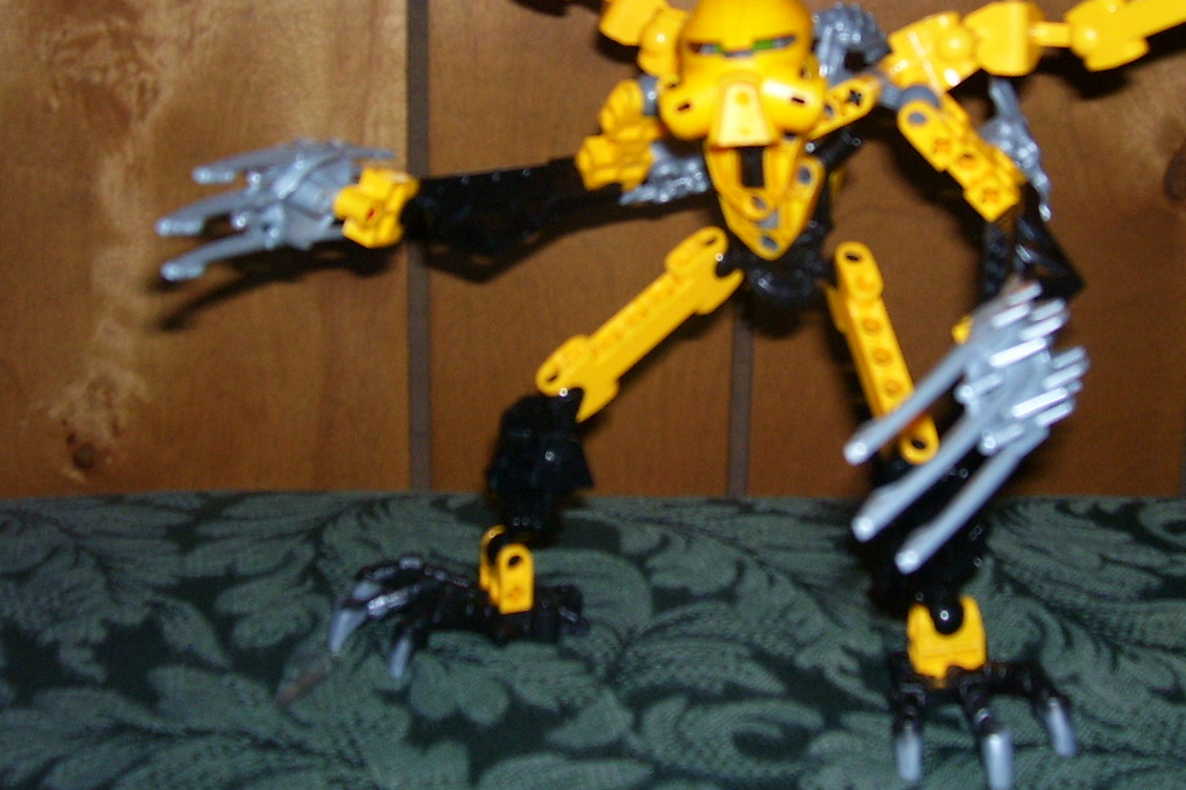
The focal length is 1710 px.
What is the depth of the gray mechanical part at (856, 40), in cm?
40.3
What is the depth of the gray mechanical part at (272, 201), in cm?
38.7
